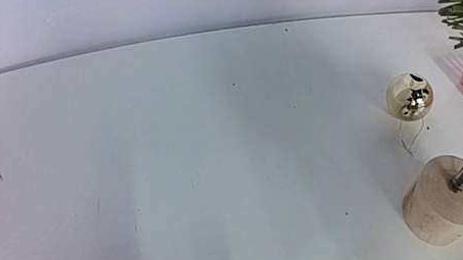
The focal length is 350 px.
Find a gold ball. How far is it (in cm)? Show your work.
Pixel: (410, 96)
Edges: (409, 73), (409, 120)
Apparent size = 120 − 73 = 47 px
True size ≈ 5.3 cm
Depth = focal length × true size ÷ apparent size = 350 × 5.3 ÷ 47 = 39.5 cm
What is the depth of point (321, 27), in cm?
51.6
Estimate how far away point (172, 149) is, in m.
0.349
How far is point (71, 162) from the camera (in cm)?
32.7
